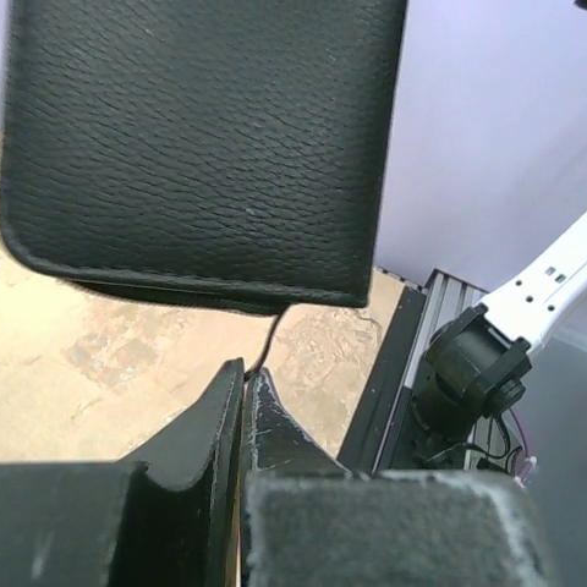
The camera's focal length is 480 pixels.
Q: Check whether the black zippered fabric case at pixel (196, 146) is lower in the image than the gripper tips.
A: No.
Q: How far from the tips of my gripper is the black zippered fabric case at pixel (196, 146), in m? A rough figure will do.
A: Around 0.07 metres.
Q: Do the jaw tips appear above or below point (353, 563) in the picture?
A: Above.
